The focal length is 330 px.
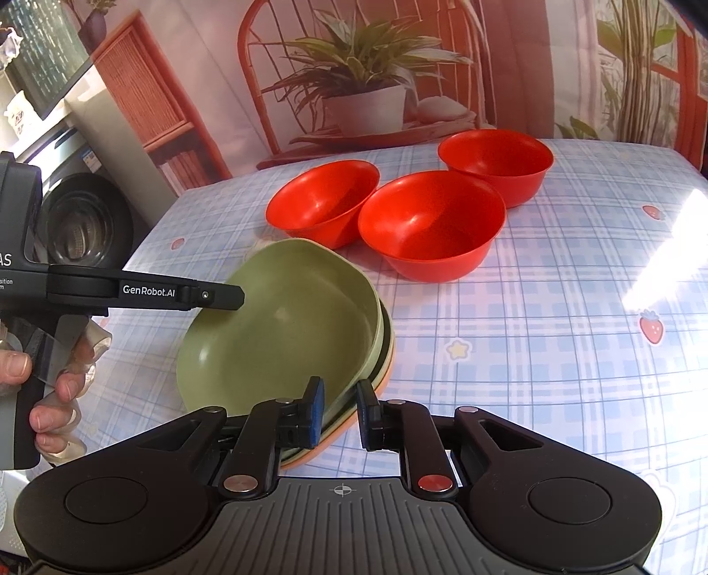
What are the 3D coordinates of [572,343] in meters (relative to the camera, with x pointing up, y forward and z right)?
(-0.024, 0.189, 0.163)

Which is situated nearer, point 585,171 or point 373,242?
point 373,242

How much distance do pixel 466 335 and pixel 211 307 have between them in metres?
0.18

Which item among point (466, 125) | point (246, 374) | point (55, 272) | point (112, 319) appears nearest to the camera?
point (55, 272)

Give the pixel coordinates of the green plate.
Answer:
[288, 327]

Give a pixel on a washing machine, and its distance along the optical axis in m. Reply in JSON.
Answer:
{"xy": [84, 221], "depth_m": 1.073}

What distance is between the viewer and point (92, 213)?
42.32 inches

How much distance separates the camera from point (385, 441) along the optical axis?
0.303ft

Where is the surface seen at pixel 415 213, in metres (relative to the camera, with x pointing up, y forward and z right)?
(0.088, 0.292, 0.070)

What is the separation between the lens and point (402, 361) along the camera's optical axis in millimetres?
229

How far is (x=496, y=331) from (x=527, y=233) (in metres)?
0.11

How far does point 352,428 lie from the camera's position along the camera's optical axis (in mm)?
207

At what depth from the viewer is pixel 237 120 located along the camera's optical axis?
0.55 meters

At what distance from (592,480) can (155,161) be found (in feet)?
2.81

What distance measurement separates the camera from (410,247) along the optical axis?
28.6 cm

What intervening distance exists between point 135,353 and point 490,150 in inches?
18.10

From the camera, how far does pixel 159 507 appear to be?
0.147ft

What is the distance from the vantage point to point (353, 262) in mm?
303
